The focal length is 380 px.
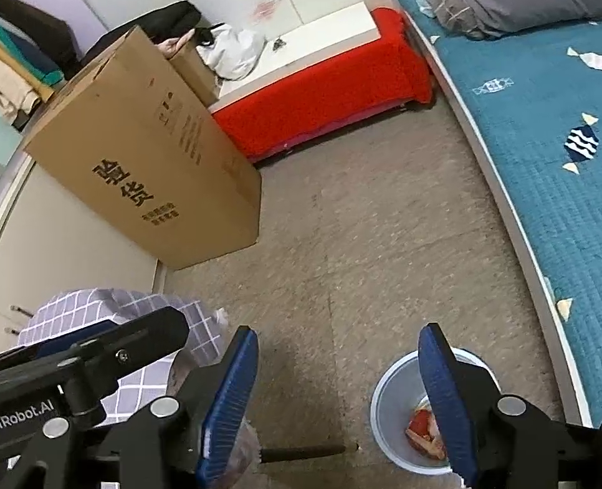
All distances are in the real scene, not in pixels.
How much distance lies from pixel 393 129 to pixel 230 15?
812 mm

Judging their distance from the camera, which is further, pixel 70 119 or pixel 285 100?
pixel 285 100

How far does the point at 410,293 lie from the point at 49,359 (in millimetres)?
1012

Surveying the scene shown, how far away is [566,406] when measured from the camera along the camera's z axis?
1.499ft

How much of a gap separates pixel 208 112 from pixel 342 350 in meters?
0.929

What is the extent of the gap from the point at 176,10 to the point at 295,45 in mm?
482

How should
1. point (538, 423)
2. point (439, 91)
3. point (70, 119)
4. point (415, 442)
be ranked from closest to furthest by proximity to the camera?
1. point (538, 423)
2. point (415, 442)
3. point (70, 119)
4. point (439, 91)

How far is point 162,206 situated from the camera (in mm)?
1238

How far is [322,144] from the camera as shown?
152.0cm

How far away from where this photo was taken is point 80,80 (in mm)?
946

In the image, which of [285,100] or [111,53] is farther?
[285,100]

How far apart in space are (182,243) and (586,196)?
1.278 metres

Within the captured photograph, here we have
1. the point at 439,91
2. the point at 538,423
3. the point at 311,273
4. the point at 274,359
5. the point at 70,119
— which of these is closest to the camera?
the point at 538,423

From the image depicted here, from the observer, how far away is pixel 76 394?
0.092 metres

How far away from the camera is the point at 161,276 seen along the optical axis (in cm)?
152.5

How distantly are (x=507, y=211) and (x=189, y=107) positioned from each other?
3.322 feet

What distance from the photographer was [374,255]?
1.146m

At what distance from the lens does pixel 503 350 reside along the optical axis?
820 millimetres

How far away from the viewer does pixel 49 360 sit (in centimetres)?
9.4

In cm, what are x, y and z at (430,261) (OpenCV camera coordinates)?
(36.5, 5.0, 104.4)

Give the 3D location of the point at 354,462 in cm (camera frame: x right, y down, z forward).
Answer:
(12.3, 55.0, 85.1)

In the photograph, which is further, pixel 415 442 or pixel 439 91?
pixel 439 91

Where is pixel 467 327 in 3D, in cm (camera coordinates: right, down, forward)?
(41.7, 21.3, 89.7)
